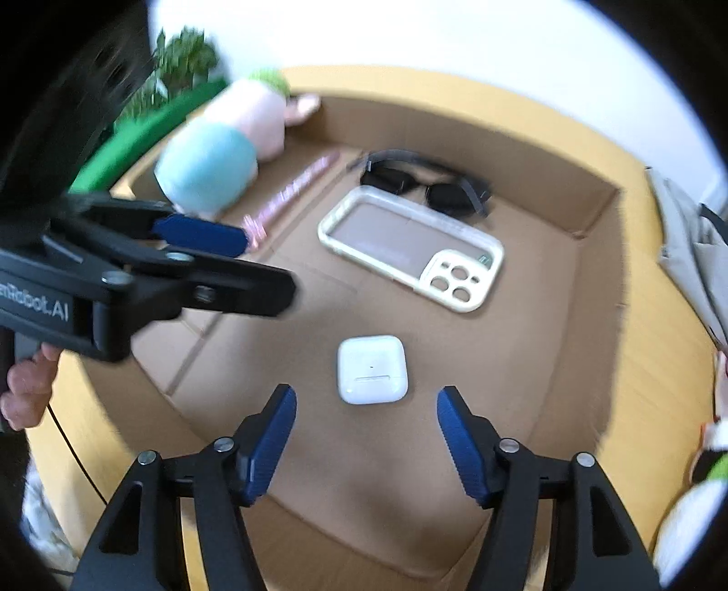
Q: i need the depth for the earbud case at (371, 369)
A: 0.173 m
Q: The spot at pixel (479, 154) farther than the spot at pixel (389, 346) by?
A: 0.049 m
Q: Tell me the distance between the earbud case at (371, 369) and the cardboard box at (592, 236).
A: 0.234 m
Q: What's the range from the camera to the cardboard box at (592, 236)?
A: 0.190 m
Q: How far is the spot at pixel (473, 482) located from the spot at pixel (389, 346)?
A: 0.116 m
